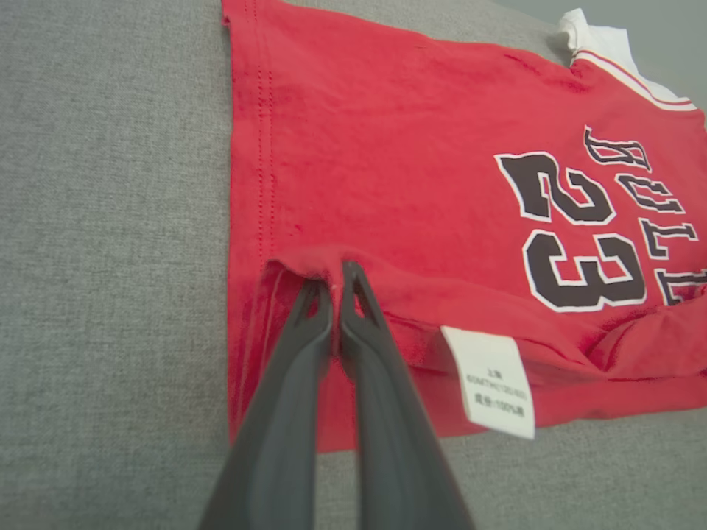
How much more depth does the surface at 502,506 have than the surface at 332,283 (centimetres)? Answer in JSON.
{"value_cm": 5.3}
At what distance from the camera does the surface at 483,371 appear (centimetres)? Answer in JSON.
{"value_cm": 11.0}
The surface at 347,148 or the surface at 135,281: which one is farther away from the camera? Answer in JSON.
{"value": "surface at 347,148"}
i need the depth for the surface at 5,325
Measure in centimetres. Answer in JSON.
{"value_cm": 10.1}
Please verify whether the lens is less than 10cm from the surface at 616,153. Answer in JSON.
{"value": false}
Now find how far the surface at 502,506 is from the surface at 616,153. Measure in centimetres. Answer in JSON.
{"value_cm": 23.4}
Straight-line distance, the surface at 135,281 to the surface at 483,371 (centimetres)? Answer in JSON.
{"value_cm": 11.9}
